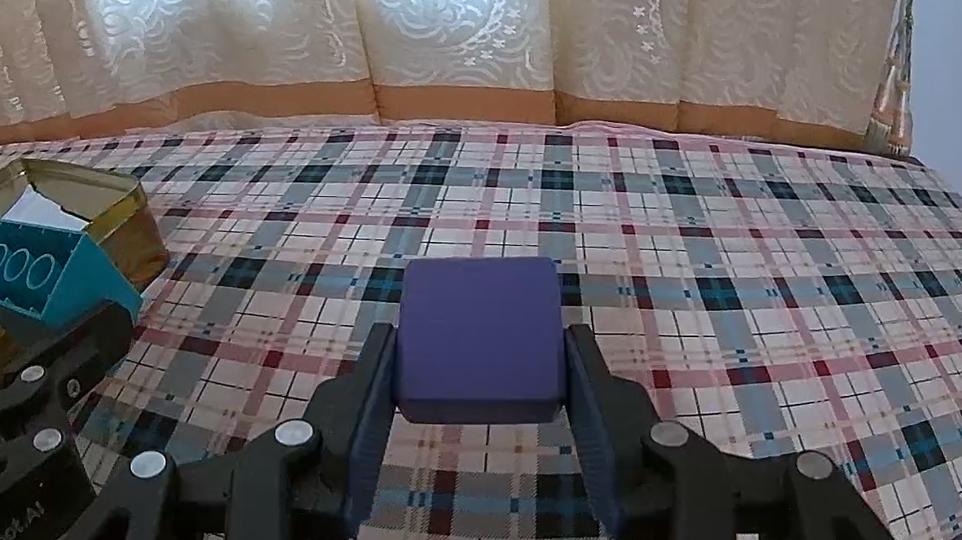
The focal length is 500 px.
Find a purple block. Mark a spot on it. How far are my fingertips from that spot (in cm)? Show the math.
Where the fingertips would meet: at (480, 346), depth: about 12.9 cm
Purple block: at (478, 322), depth: about 11.4 cm
Forward = object depth - fingertip depth = 11.4 - 12.9 = -1.5 cm
Right of the fingertips: about -0.1 cm
Down from the fingertips: about -1.0 cm
Total distance = sqrt(forward^2 + right^2 + down^2) = sqrt((-1.5)^2 + (-0.1)^2 + (-1.0)^2) = 1.8 cm
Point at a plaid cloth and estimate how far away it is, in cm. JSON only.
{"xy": [790, 300], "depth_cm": 22.2}
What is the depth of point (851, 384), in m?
0.171
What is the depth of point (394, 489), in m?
0.151
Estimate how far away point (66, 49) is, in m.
0.368
